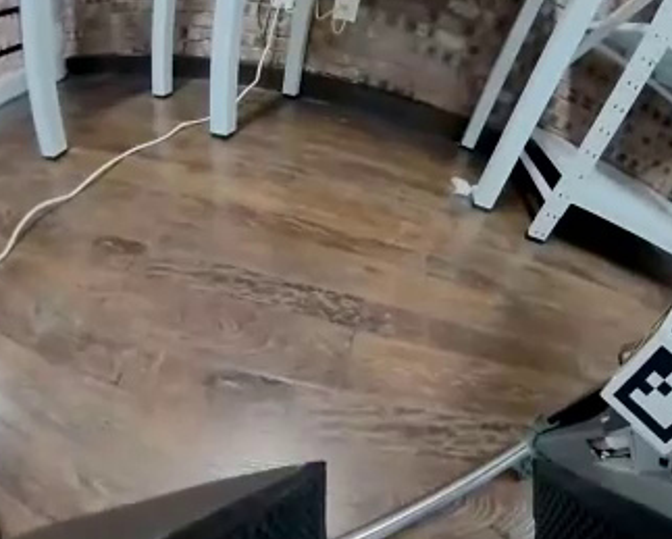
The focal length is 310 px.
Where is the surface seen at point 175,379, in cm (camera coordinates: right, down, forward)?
(-19.7, 12.4, 36.5)

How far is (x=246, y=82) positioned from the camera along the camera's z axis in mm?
1307

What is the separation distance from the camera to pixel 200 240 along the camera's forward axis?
1.814 ft

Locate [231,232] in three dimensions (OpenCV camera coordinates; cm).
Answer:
(-18.4, -6.7, 57.6)

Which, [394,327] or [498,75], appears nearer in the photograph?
[394,327]

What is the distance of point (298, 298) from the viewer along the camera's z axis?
0.479 meters

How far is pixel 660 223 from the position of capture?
2.086 feet

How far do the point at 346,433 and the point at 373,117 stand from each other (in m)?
1.190

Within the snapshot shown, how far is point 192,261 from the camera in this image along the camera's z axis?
0.514 m

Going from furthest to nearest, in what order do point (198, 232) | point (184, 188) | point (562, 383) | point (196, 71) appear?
point (196, 71)
point (184, 188)
point (198, 232)
point (562, 383)

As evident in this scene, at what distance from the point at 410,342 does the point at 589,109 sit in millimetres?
1271

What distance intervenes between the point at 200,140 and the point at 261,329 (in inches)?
25.72

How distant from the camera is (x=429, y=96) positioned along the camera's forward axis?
3.805ft

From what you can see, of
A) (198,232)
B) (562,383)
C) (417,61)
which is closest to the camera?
(562,383)

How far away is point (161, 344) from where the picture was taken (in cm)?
39.9

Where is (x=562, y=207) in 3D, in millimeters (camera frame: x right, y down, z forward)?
(552, -178, 650)

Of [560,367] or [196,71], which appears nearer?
[560,367]

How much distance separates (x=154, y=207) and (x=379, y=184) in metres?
0.499

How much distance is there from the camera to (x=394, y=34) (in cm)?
105.2

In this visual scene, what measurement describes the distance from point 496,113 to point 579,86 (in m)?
0.354

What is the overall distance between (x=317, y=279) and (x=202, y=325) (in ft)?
0.598

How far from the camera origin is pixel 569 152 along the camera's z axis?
0.895 metres

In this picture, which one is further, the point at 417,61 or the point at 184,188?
the point at 417,61
